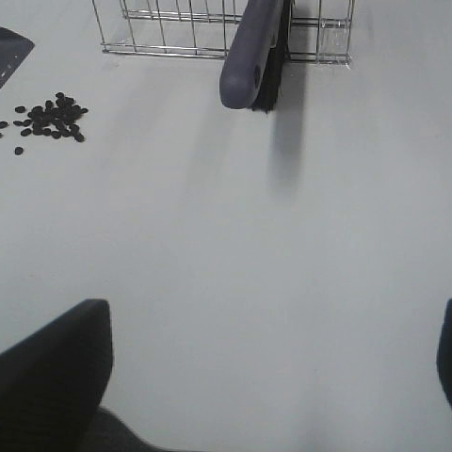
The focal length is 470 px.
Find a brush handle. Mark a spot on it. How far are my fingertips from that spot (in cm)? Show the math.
Where the fingertips would meet: at (277, 332), depth ≈ 12.0 cm
Brush handle: at (243, 70), depth ≈ 34.0 cm
Ahead = object depth - fingertip depth = 34.0 - 12.0 = 22.0 cm
Right of the fingertips ≈ -2.4 cm
Down from the fingertips ≈ -13.2 cm
Straight-line distance = √(ahead² + right² + down²) = √(22.0² + (-2.4)² + (-13.2)²) = 25.8 cm
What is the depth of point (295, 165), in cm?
46.1
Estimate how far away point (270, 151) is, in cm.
47.3
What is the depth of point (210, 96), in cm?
52.4
